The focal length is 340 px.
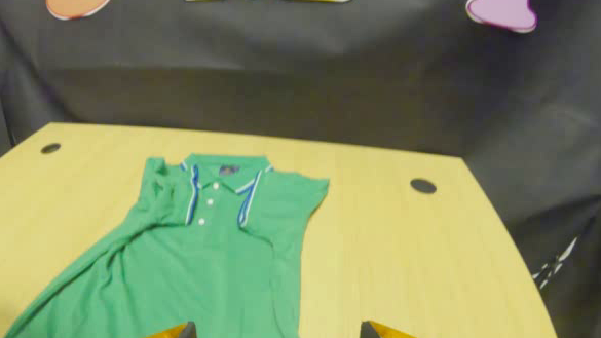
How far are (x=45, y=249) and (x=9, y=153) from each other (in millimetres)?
520

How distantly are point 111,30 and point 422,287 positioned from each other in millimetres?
826

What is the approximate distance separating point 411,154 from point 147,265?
565 millimetres

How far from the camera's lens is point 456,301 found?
1.048 ft

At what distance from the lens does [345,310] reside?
306 mm

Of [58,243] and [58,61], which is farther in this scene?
[58,61]

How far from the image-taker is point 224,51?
63.5 cm

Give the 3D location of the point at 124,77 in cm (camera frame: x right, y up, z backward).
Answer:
(-40.1, 25.7, -69.2)

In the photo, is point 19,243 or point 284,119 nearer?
point 19,243

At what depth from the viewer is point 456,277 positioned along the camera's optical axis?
0.36 metres

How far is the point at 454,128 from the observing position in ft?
2.15

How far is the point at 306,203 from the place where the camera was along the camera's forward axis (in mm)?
488

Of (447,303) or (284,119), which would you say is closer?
(447,303)

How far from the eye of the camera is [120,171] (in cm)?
56.6

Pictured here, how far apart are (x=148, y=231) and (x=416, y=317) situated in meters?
0.33

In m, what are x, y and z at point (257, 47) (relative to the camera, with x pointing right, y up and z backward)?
(-0.078, 0.272, -0.623)

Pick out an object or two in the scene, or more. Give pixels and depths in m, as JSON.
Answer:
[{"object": "counter", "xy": [422, 269], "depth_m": 0.367}, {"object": "green polo shirt", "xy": [196, 289], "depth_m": 0.311}]

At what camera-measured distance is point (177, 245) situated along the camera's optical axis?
370mm
